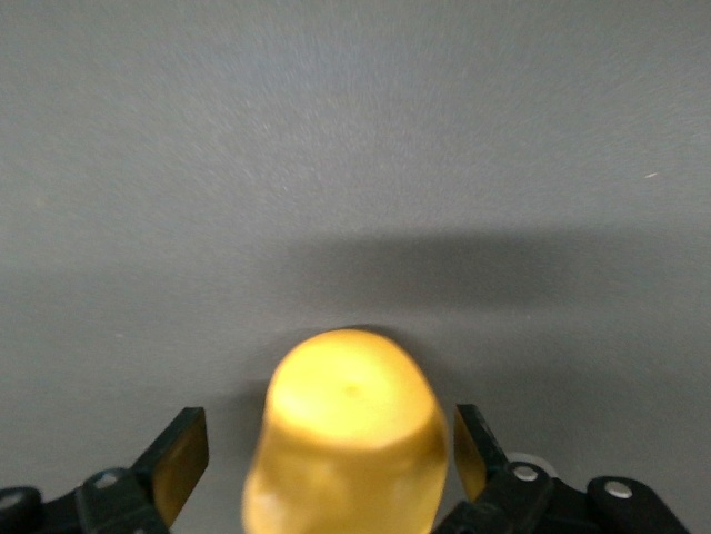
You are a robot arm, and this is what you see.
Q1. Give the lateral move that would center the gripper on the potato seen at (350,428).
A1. Right: 8 mm.

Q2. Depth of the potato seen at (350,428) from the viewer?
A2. 138 mm.

